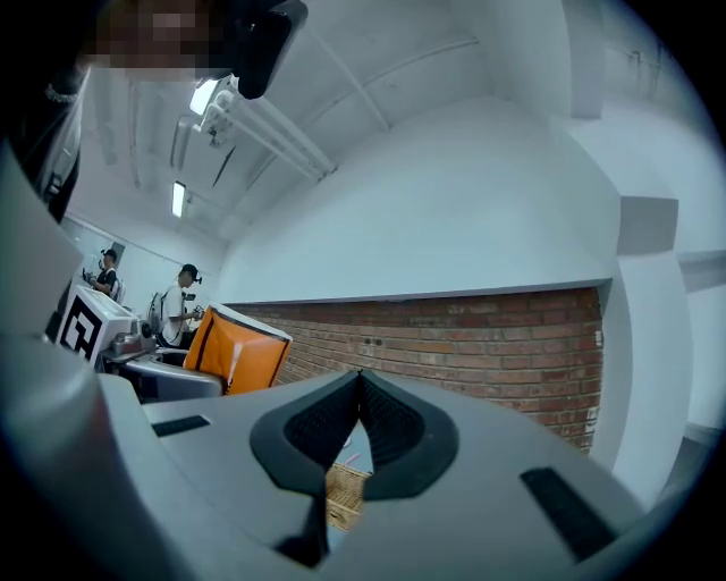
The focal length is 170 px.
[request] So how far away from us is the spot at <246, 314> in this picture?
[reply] Roughly 2002 millimeters.
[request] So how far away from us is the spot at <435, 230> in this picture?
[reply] Roughly 744 millimeters.
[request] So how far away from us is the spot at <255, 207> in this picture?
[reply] Roughly 2585 millimeters.
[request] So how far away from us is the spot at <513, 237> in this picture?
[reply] Roughly 538 millimeters.
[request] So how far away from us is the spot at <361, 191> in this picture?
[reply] Roughly 1162 millimeters.
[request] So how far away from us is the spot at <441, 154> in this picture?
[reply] Roughly 850 millimeters.
